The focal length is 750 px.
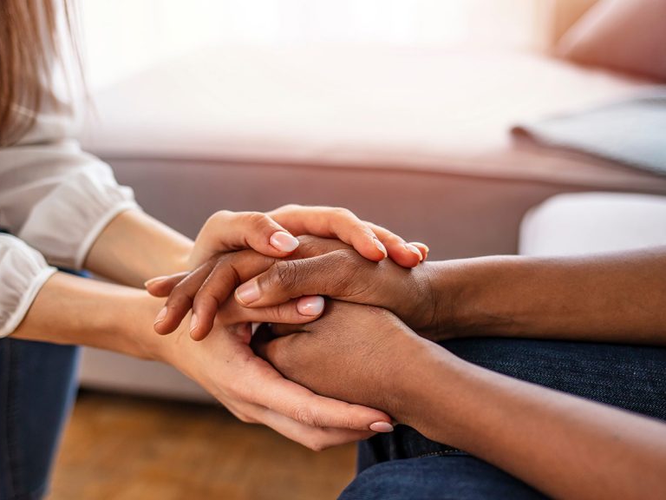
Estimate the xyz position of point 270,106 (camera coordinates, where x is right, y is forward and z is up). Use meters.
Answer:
(-0.11, 1.36, 0.26)

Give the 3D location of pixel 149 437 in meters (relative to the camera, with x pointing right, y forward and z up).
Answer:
(-0.35, 1.41, -0.36)

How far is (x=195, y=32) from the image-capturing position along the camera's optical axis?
8.68 ft

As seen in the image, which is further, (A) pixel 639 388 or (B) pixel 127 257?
(B) pixel 127 257

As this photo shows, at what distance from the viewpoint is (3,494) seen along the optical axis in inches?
39.2

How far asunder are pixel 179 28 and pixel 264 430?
1.70 meters

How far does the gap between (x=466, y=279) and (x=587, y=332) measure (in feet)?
0.43

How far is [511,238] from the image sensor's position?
3.84 feet

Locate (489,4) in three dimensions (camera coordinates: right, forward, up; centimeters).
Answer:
(50, 240, 78)

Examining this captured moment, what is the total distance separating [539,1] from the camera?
92.6 inches

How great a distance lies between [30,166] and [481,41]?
178 cm

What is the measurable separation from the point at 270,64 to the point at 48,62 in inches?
29.1

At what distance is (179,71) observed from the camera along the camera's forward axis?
161 cm

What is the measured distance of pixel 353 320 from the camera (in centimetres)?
73

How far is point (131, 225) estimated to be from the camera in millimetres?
960

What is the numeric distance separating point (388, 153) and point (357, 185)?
70 mm

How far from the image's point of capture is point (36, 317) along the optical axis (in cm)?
81

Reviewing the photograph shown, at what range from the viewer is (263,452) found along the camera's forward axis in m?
1.36

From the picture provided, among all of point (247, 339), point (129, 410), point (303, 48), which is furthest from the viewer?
point (303, 48)

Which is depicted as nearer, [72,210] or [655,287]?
[655,287]

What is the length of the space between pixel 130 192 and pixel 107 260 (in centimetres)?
11

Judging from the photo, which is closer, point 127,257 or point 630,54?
point 127,257

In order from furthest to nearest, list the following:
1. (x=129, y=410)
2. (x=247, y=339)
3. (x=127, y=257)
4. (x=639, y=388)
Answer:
(x=129, y=410) > (x=127, y=257) > (x=247, y=339) > (x=639, y=388)
